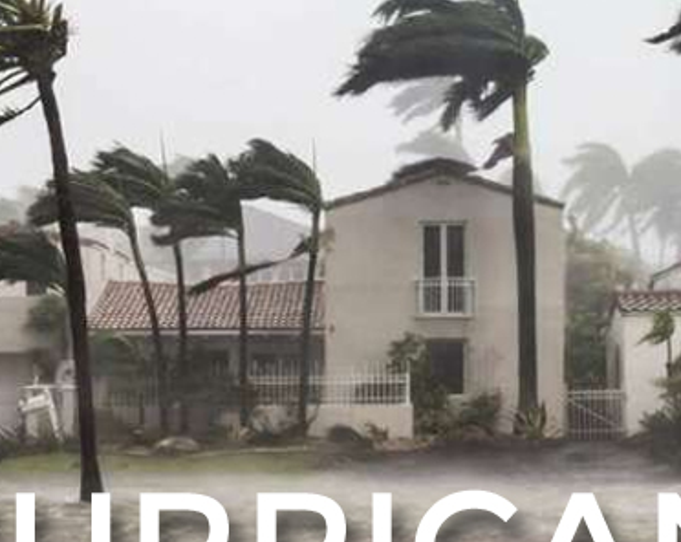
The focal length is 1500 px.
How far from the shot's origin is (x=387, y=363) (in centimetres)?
3108

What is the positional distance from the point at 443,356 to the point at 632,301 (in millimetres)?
4168

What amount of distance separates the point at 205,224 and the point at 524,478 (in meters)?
9.30

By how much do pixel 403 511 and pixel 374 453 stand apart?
8.79 m

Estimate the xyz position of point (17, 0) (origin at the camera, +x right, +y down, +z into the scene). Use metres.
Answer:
(-4.02, -3.36, 18.82)

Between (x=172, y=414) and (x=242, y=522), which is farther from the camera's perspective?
(x=172, y=414)

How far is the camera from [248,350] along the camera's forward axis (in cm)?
3228

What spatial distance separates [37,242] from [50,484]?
626 cm

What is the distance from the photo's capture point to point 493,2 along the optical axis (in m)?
30.1

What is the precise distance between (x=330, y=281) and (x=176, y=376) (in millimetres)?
3786

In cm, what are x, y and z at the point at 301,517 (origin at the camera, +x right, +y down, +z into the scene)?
(-47, 295, 1802)

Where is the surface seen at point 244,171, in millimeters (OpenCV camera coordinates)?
(-1888, -1960, 29613)

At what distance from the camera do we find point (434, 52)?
96.9 feet

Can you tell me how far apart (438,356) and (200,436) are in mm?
5502

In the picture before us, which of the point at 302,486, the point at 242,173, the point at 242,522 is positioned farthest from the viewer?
the point at 242,173

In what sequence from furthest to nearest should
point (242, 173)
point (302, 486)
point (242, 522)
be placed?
1. point (242, 173)
2. point (302, 486)
3. point (242, 522)

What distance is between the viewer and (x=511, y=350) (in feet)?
104

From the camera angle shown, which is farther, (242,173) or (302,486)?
(242,173)

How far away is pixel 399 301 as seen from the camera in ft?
104

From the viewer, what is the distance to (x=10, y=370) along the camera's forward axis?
105 ft

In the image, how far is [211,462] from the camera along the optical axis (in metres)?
26.8

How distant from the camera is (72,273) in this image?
1978cm

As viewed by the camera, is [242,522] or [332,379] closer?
[242,522]
